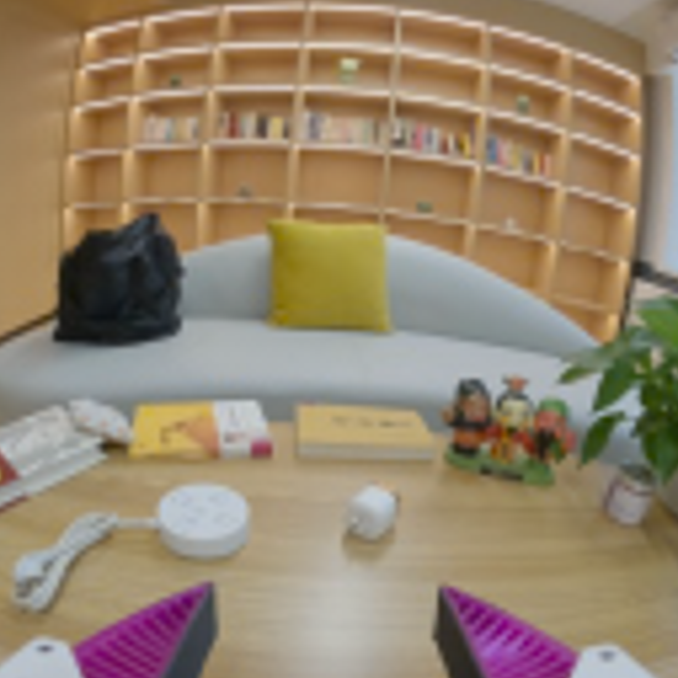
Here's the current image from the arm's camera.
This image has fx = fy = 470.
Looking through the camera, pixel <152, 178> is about 2.84 m away.
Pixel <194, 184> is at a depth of 2.85 m.
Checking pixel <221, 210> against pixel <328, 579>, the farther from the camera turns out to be pixel <221, 210>.
